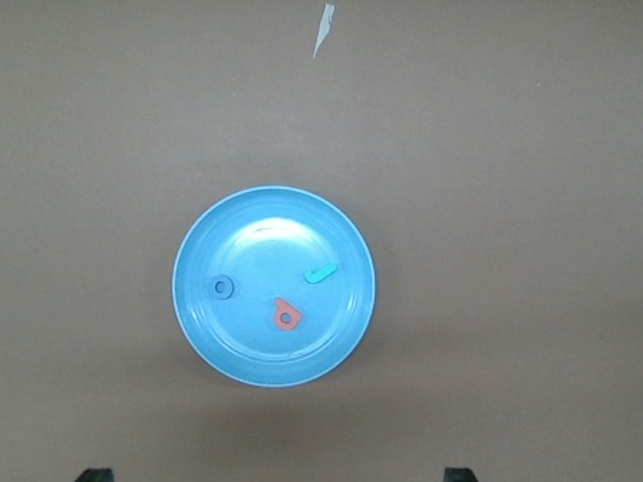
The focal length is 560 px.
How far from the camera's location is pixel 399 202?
0.567 m

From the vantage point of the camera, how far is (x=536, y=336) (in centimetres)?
57.6

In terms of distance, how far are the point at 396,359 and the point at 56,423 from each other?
1.163ft

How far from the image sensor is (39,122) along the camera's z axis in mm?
547

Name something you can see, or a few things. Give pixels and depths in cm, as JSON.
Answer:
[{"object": "blue plate", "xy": [261, 227], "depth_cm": 55.4}]

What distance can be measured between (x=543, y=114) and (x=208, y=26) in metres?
0.346

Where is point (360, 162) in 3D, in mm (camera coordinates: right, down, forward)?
(40, -78, 564)

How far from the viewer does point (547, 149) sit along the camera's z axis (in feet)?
1.880

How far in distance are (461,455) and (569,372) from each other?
0.143m

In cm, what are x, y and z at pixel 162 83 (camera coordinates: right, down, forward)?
(-15.6, -15.4, 55.2)

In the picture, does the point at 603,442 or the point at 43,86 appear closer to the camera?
the point at 43,86

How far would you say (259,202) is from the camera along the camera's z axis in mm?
547

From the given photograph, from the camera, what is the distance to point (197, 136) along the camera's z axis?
1.821 ft

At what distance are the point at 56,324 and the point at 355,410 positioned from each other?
0.316m

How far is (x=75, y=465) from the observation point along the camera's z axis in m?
0.554

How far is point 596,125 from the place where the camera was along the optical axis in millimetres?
575
